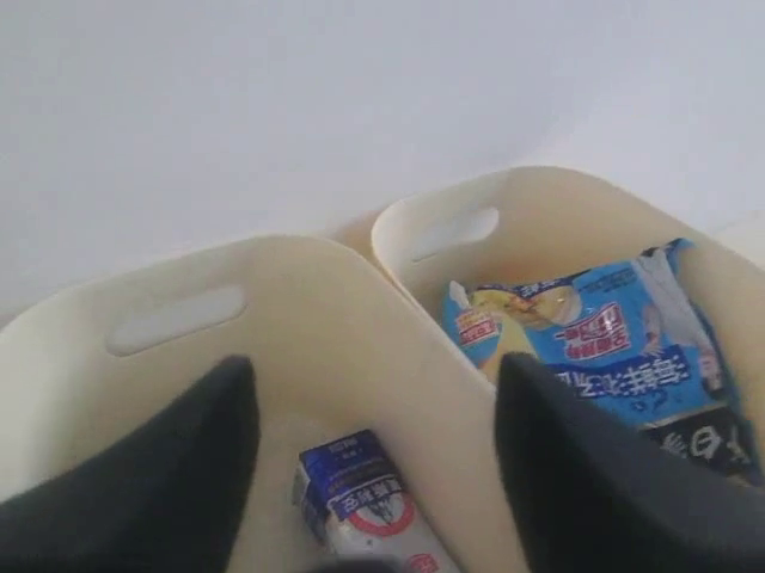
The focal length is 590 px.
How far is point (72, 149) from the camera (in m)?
0.239
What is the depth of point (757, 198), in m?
0.620
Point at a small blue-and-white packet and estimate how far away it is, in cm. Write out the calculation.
Location: (362, 503)
Edge pixels: (325, 546), (411, 494)
Apparent size = √((411 - 325)² + (546 - 494)²) = 100 px
Real size ≈ 4.9 cm
Depth = focal length × real size / apparent size = 590 × 4.9 / 100 = 28.9 cm
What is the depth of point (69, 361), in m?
0.283
